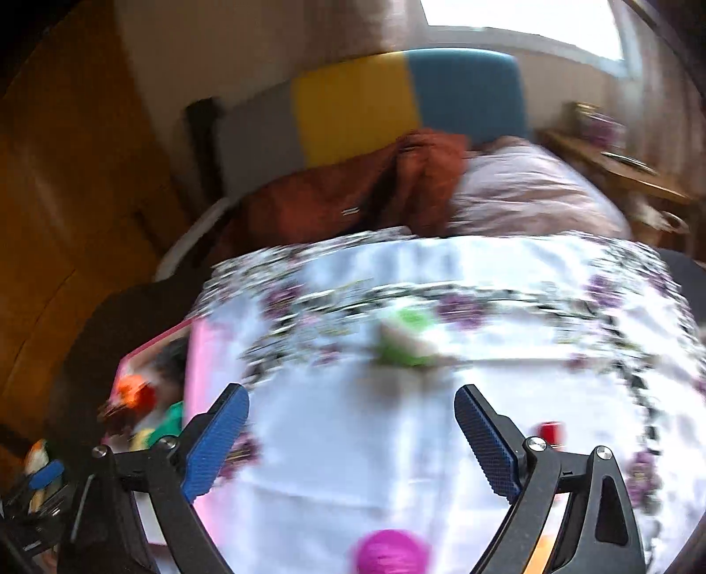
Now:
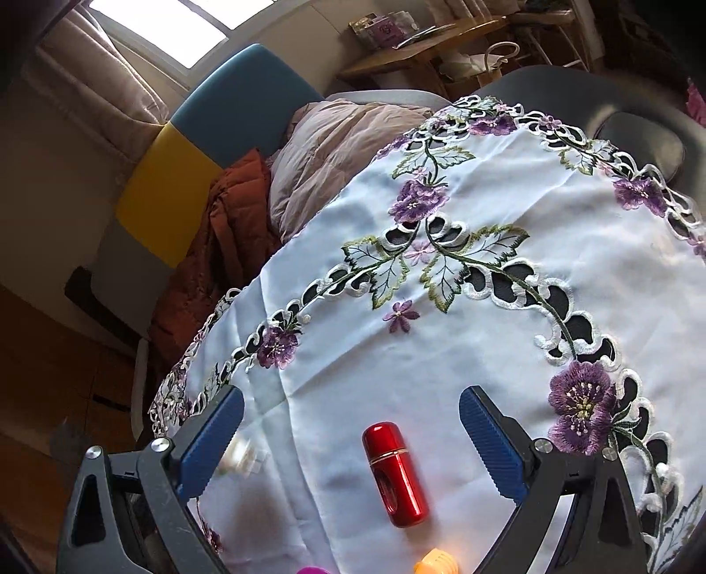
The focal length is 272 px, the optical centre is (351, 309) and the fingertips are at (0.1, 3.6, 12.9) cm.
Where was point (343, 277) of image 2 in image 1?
[541, 303]
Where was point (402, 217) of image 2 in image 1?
[589, 296]
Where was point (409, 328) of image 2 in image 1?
[577, 371]
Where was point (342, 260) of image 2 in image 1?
[540, 290]
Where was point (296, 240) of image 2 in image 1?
[500, 243]
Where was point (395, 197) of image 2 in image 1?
[588, 279]
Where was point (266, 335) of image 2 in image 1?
[453, 295]
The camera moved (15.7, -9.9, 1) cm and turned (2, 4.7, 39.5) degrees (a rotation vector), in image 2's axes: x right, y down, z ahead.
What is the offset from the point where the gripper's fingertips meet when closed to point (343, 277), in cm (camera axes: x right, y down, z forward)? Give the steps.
In image 1: (541, 303)
Lens distortion: too large to triangulate
Depth by eye ≈ 26.7 cm
Right of the camera = (x − centre x) × depth / focal length = (343 − 351) × 26.7 / 272 = -0.8 cm
Down from the camera = (y − centre y) × depth / focal length = (277 − 309) × 26.7 / 272 = -3.1 cm
Offset = (right, down, depth) − fingertips = (-0.8, -3.1, 26.7) − (0.1, 3.6, 12.9) = (-0.9, -6.7, 13.8) cm
If I closed now, would that point be between the fingertips? no
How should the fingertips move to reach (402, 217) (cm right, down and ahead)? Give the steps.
In image 1: (589, 296)
Lens distortion: too large to triangulate
Depth by eye ≈ 25.1 cm
Right of the camera ≈ 5.0 cm
Down from the camera ≈ -8.9 cm
Offset = (right, down, depth) − fingertips = (5.0, -8.9, 25.1) − (0.1, 3.6, 12.9) = (4.9, -12.5, 12.2) cm
If I closed now, would that point be between the fingertips? no
